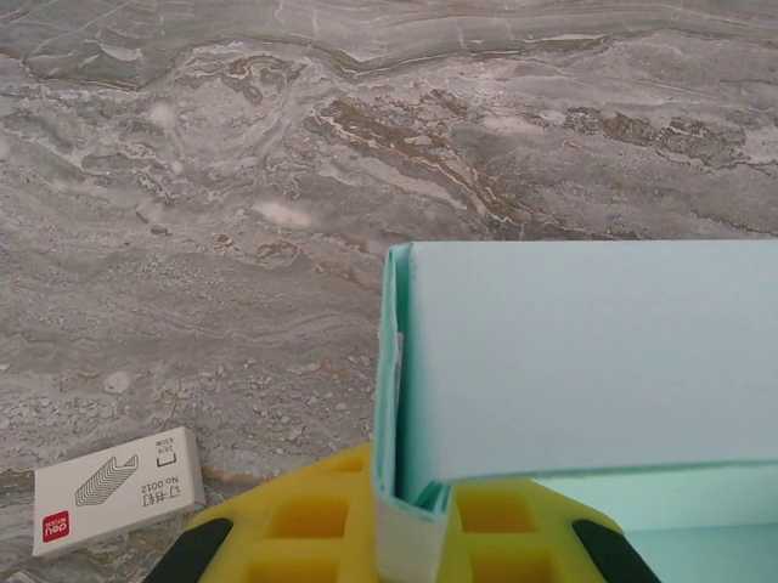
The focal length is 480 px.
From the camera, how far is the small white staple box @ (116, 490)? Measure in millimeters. 175 millimeters
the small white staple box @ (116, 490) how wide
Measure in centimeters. 3.1 centimeters
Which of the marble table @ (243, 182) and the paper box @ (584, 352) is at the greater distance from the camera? the marble table
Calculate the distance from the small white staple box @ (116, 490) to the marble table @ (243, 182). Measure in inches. 6.6 inches
